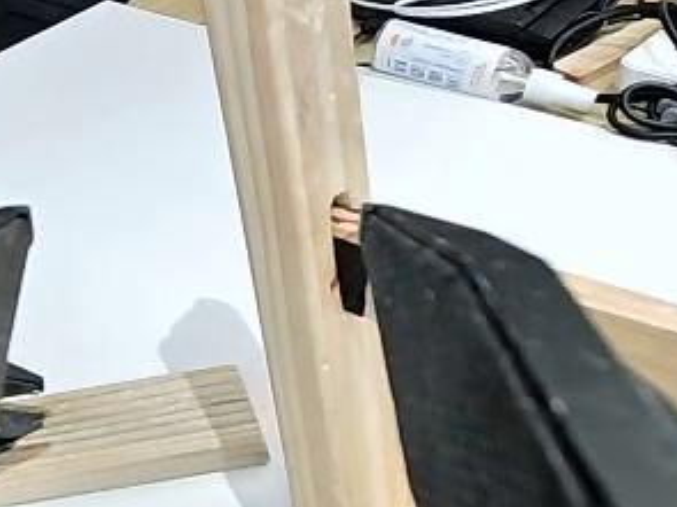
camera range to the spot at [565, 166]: 0.424m
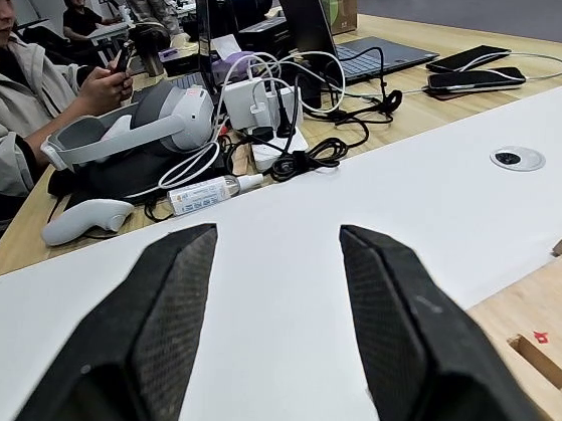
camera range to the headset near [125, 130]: 0.495m
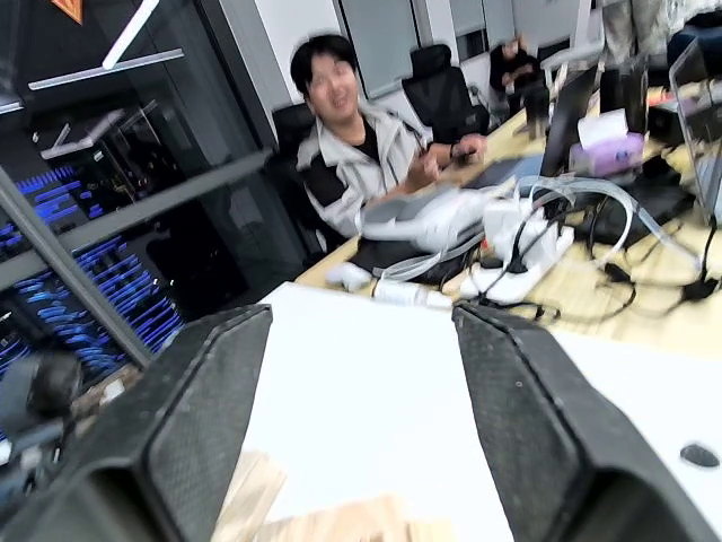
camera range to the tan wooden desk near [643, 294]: 0.464m
